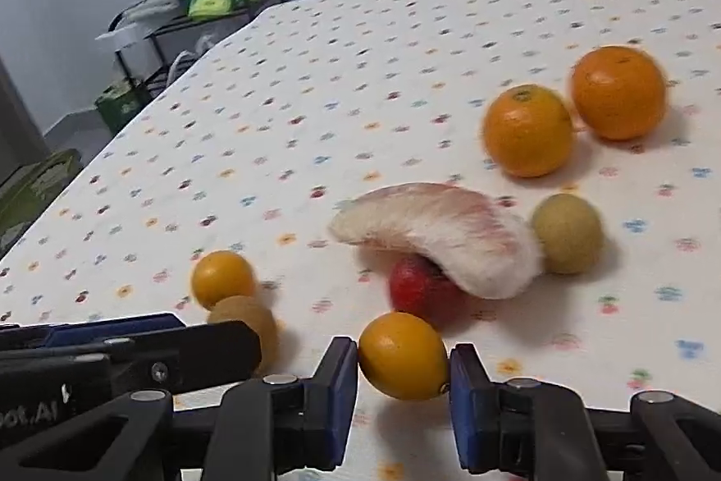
Query: What horizontal direction, left or right, takes the small orange fruit at [529, 123] to the small dark red fruit at [420, 290] in this picture?
Result: left
Query: Relative to the photo, should the small dark red fruit at [420, 290] be pushed down or up so it arrives at the small orange fruit at [529, 123]?
Result: up
Query: In the robot's view, is the small orange fruit at [529, 123] wider than 2 cm? Return a boolean.
Result: true
